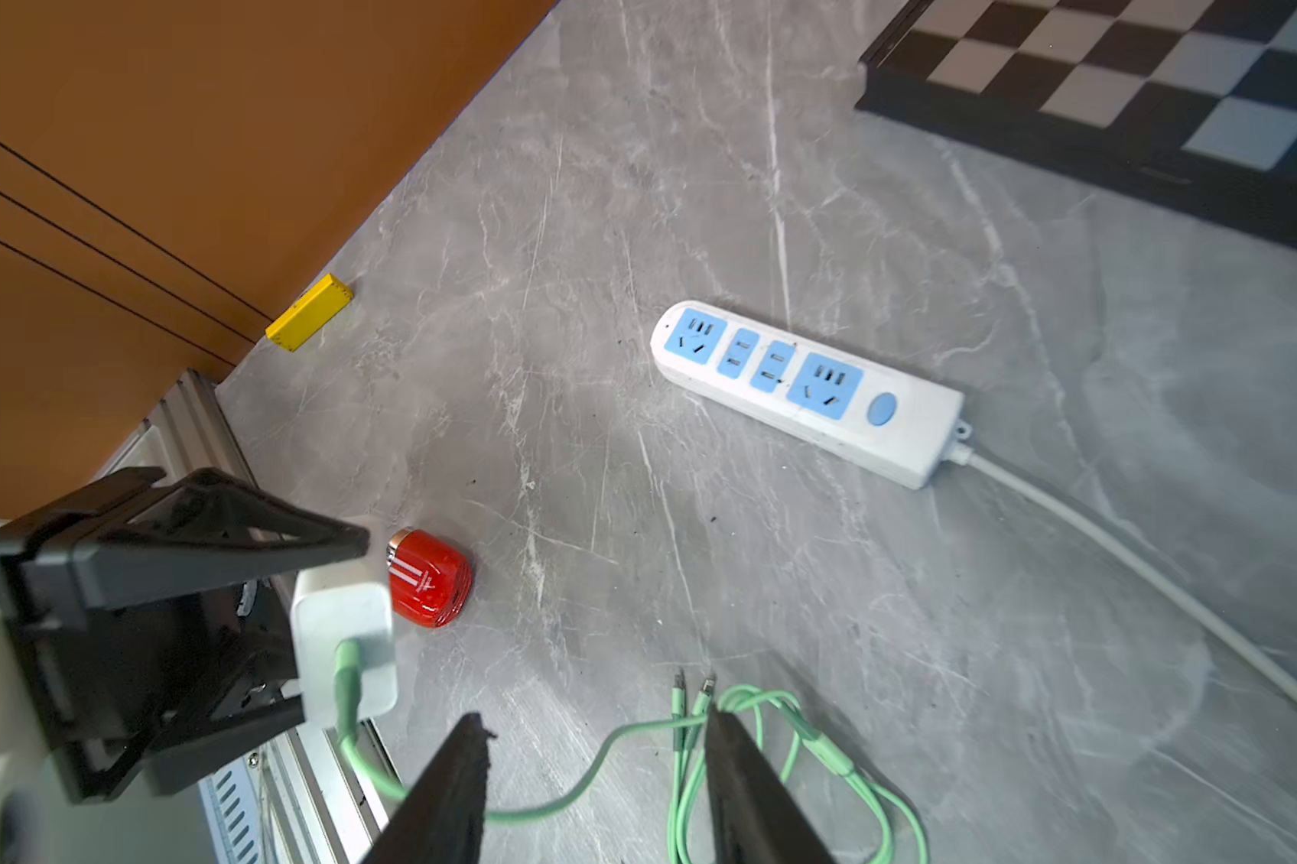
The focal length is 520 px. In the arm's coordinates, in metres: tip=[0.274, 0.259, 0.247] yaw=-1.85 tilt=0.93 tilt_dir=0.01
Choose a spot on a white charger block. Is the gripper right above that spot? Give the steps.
White charger block: pixel (339, 600)
Going straight down, the gripper lands at: (742, 707)
Offset right in the picture ≈ -0.111 m
Offset up in the picture ≈ 0.034 m
Picture right, in the arm's axes = (cos(yaw), sin(yaw)) = (cos(-1.85), sin(-1.85)) = (-0.276, -0.961)
Picture up, in the arm's axes = (-sin(yaw), cos(yaw)) = (0.961, -0.276)
Move = offset right * picture right + offset up * picture up = -0.111 * (-0.276, -0.961) + 0.034 * (0.961, -0.276) = (0.063, 0.097) m
Target = tip + move = (0.274, 0.259) + (0.063, 0.097) = (0.337, 0.356) m
Distance to move = sqrt(0.063^2 + 0.097^2) = 0.116 m
Lined up (within 0.02 m)? 0.116 >= 0.02, so no
